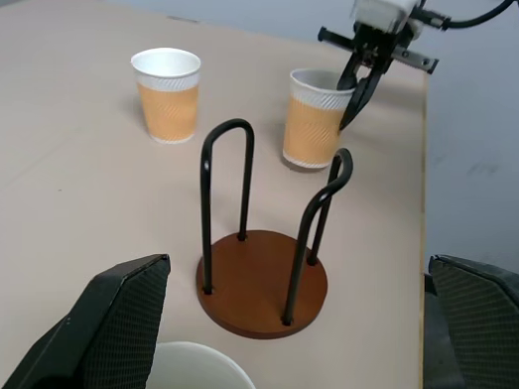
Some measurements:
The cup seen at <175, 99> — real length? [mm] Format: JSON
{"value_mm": 102}

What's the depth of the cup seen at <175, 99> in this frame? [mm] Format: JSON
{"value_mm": 404}

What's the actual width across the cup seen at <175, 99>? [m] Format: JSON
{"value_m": 0.060}

